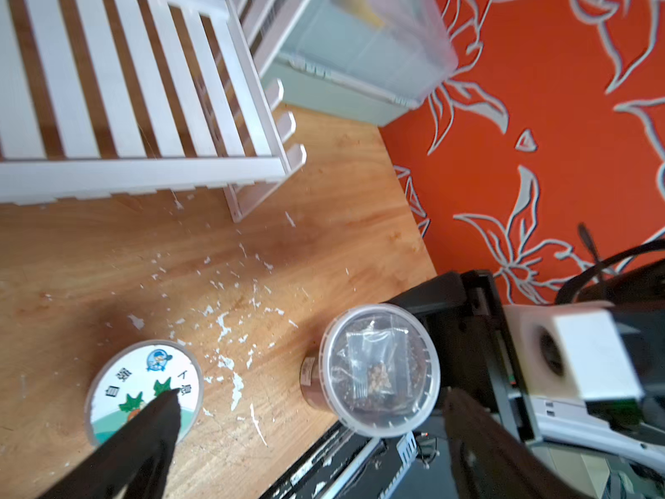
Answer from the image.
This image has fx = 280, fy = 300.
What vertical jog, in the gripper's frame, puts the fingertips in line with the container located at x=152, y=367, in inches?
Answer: down 3.9 inches
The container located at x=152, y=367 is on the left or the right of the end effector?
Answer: left
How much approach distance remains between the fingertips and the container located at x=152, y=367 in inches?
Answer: 3.9 inches
